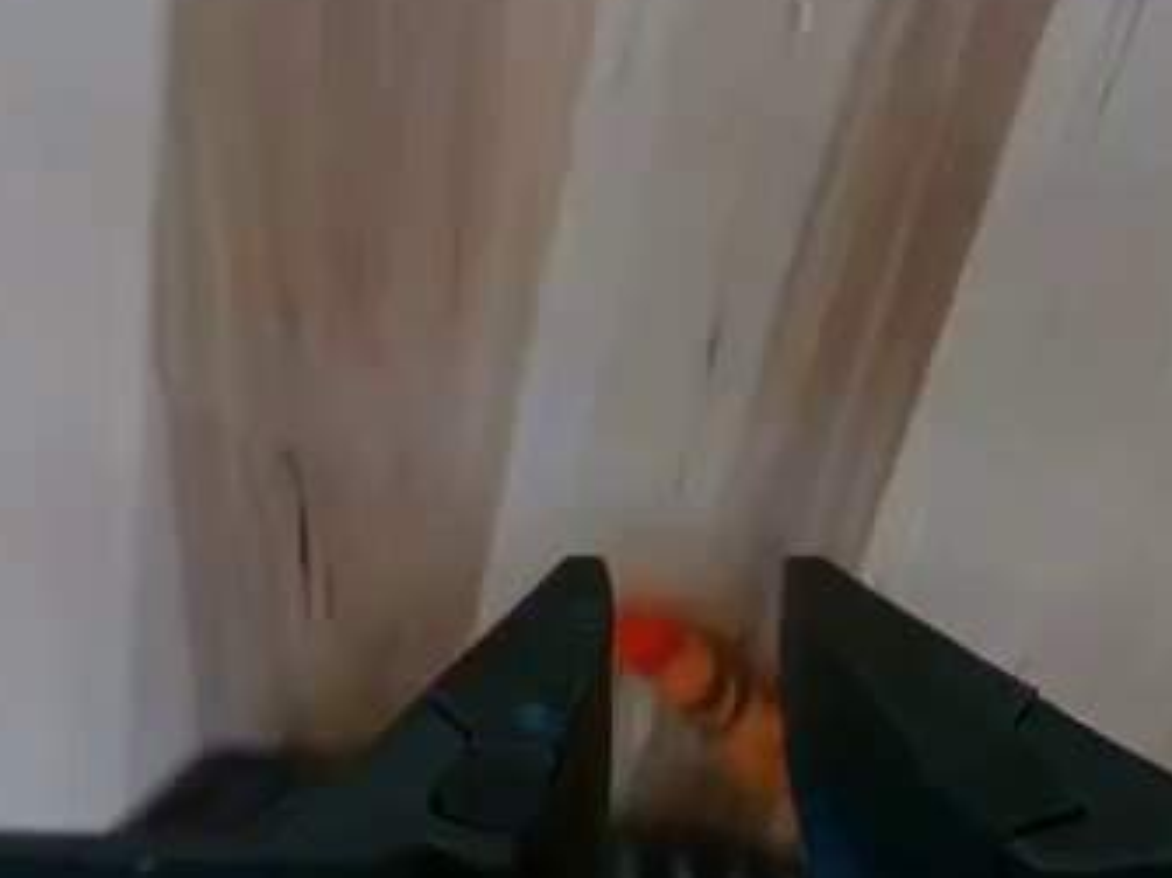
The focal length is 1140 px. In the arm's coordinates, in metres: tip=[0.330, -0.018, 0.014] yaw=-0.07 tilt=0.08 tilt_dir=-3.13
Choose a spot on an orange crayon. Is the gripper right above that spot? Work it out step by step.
Orange crayon: at (659, 652)
Where the gripper would land: (707, 503)
Gap right in the image ≈ -0.006 m
Gap up in the image ≈ -0.018 m
Image right, in the arm's axes = (cos(yaw), sin(yaw)) = (cos(-0.07), sin(-0.07)) = (0.998, -0.070)
Image up, in the arm's axes = (-sin(yaw), cos(yaw)) = (0.070, 0.998)
Move = gap right · image right + gap up · image up = -0.006 · (0.998, -0.070) + (-0.018) · (0.070, 0.998) = (-0.007, -0.018) m
Goal = tip + move = (0.330, -0.018) + (-0.007, -0.018) = (0.323, -0.036) m
Length of the move = √((-0.007)² + (-0.018)²) = 0.019 m
Lined up (within 0.02 m)? 0.019 < 0.02, so yes
